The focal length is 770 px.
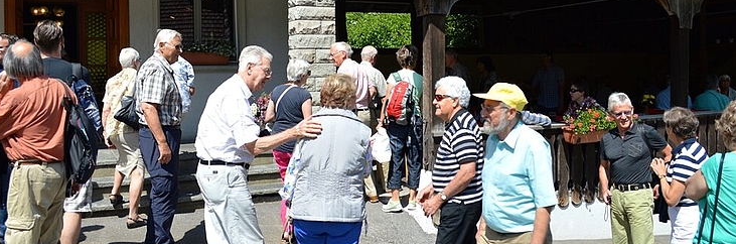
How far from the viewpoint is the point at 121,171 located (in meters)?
6.68

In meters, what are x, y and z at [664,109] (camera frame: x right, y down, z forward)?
(3.90, -0.17, 10.16)

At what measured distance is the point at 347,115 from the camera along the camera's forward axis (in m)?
4.30

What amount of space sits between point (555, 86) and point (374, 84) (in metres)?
4.42

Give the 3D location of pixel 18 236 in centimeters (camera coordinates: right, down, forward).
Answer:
(-217, 71, 481)

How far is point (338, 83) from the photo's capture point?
14.2 feet

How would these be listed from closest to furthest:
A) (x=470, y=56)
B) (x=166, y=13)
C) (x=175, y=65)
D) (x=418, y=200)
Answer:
(x=418, y=200) → (x=175, y=65) → (x=166, y=13) → (x=470, y=56)

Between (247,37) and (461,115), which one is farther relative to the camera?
(247,37)

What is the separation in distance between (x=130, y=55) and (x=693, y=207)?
4.61m

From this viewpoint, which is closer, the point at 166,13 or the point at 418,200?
the point at 418,200

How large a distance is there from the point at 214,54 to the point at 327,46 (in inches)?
76.6

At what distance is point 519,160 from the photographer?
4.17m

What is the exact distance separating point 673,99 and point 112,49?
271 inches

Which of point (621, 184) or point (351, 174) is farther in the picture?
point (621, 184)

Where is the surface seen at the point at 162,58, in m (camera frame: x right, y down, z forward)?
(-1.52, -0.46, 5.72)

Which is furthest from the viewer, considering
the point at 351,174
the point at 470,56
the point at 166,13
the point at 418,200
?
the point at 470,56

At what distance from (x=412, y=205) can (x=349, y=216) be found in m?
3.47

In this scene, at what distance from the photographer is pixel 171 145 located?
229 inches

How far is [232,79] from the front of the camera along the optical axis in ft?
15.5

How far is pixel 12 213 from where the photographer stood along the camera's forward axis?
480 cm

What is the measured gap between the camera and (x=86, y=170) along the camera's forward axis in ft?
16.2

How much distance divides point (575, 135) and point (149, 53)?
5.15 meters

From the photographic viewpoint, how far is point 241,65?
4.77 metres
